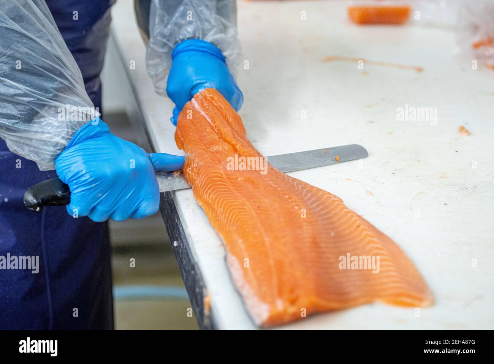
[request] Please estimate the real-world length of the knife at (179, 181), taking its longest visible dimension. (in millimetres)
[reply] 421 mm
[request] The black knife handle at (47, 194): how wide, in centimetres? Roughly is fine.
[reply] 3 cm
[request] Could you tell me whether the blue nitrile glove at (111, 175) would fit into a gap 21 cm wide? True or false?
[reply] true
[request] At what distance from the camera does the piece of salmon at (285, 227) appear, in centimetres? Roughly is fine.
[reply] 72 cm
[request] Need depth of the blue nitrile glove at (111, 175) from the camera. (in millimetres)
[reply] 770 mm
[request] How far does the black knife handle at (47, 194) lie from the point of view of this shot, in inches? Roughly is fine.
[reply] 29 in
